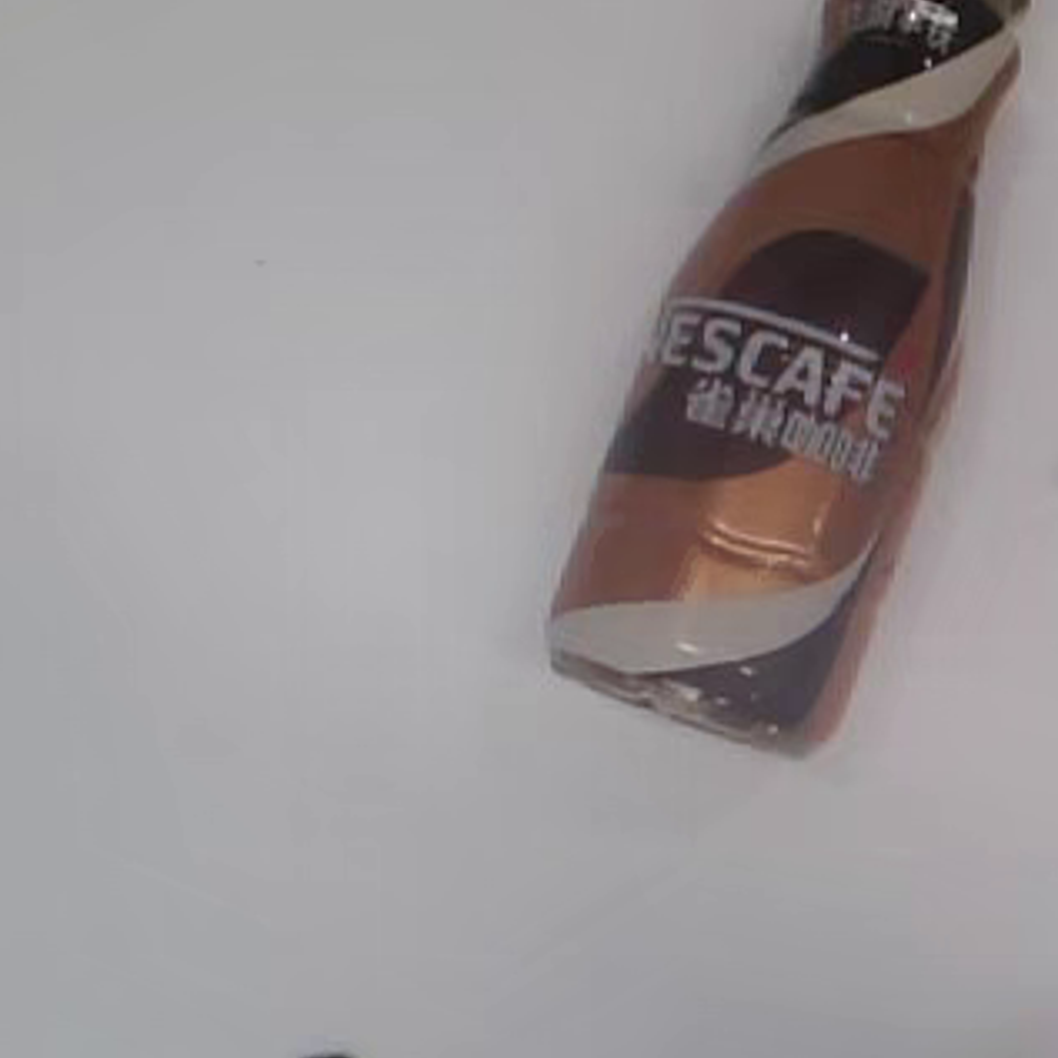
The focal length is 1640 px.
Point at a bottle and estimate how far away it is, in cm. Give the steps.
Position in the image: (782, 412)
Opposite edges: (669, 292), (946, 389)
Apparent size = √((946 − 669)² + (389 − 292)²) = 293 px
True size ≈ 5.3 cm
Distance = focal length × true size ÷ apparent size = 1640 × 5.3 ÷ 293 = 29.7 cm
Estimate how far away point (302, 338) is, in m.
0.347
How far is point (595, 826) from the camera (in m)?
0.345
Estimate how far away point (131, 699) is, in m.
0.349
